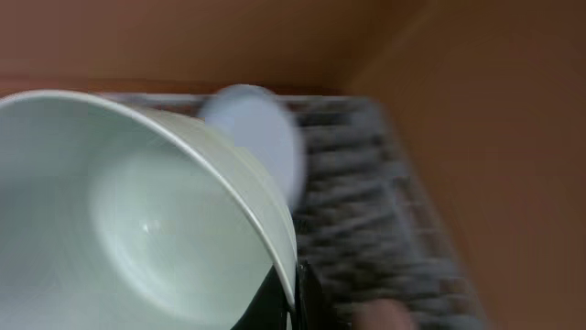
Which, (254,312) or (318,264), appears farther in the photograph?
(318,264)

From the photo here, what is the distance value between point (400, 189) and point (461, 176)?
0.104 m

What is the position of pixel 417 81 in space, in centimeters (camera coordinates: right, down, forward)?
(23.5, -15.3, 54.8)

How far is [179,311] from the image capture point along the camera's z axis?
13.6 cm

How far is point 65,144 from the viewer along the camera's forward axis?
0.109 meters

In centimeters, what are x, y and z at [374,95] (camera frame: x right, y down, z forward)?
(17.9, -14.4, 62.7)

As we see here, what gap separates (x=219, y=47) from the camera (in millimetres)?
471

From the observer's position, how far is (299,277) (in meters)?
0.077

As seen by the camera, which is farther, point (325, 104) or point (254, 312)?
point (325, 104)

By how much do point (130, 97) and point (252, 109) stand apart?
0.156 m

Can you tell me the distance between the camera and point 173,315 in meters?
0.135

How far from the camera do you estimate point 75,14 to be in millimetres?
343

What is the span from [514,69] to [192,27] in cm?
46.7

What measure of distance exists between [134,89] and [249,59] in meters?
0.196

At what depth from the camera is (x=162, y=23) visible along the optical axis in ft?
1.294

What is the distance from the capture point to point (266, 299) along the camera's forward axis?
0.216 feet

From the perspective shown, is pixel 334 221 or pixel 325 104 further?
pixel 325 104

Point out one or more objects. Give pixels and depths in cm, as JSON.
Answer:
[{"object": "mint bowl", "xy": [137, 220], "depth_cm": 13.7}, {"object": "light blue plate", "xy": [261, 137], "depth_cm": 34.7}]
